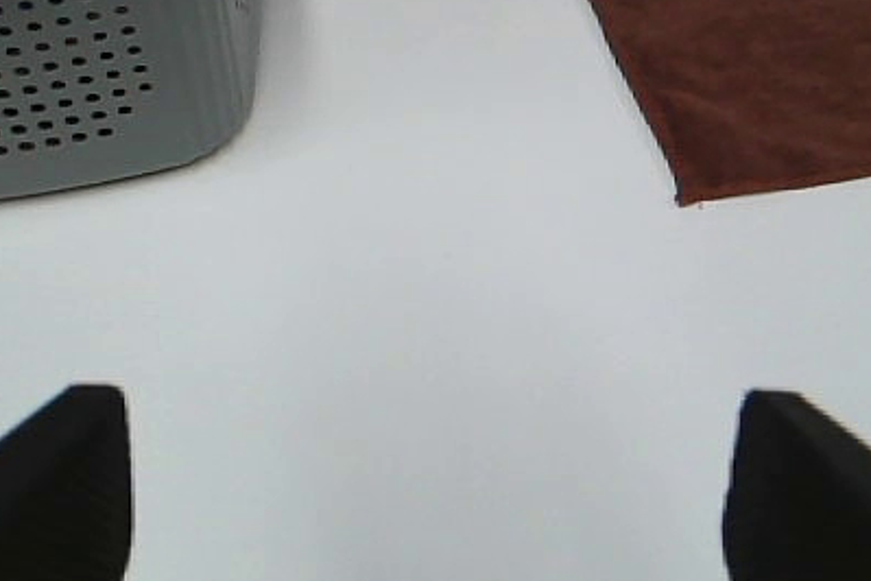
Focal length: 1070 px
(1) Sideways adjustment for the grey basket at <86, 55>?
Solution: 127 mm left
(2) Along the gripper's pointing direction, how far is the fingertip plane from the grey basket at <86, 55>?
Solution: 298 mm
